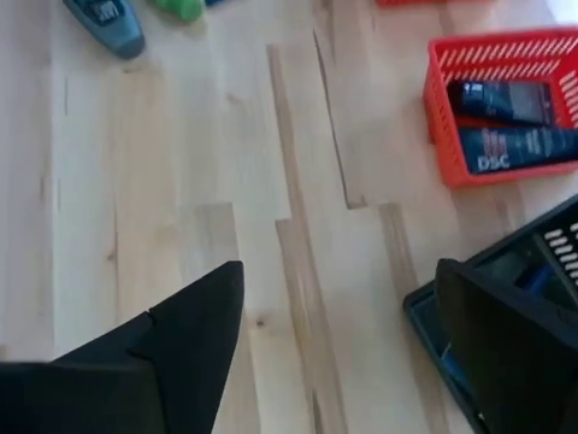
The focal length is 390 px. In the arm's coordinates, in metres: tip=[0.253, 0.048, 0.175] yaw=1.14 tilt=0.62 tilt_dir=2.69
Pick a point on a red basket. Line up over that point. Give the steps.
Red basket: at (536, 103)
Spot straight below the gripper: (321, 306)
Offset right in the picture ≈ 0.184 m
Offset up in the picture ≈ 0.168 m
Picture right, in the arm's axes = (cos(yaw), sin(yaw)) = (cos(1.14), sin(1.14)) = (0.418, 0.909)
Picture up, in the arm's axes = (-sin(yaw), cos(yaw)) = (-0.909, 0.418)
Move = offset right * picture right + offset up * picture up = 0.184 * (0.418, 0.909) + 0.168 * (-0.909, 0.418) = (-0.076, 0.237) m
New position = tip + move = (0.253, 0.048) + (-0.076, 0.237) = (0.177, 0.285) m
Distance to move = sqrt((-0.076)^2 + 0.237^2) = 0.249 m
Already lined up (within 0.02 m)? 0.249 >= 0.02, so no
